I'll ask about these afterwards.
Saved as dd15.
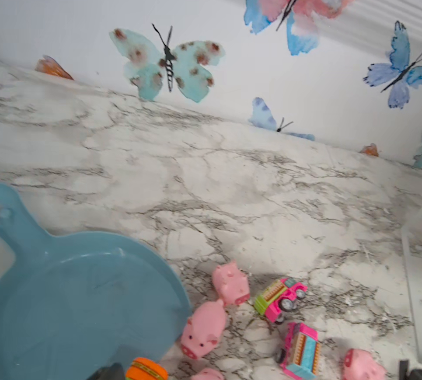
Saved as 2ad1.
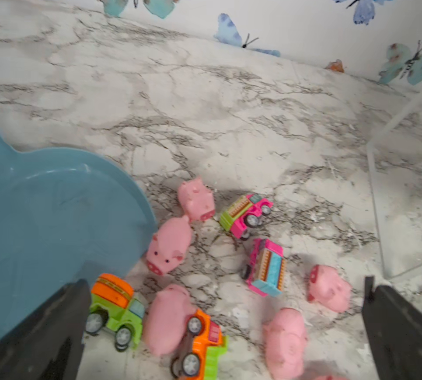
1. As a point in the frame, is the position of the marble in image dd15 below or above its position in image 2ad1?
below
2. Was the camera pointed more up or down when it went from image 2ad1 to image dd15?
up
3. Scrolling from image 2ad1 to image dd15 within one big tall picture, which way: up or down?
up
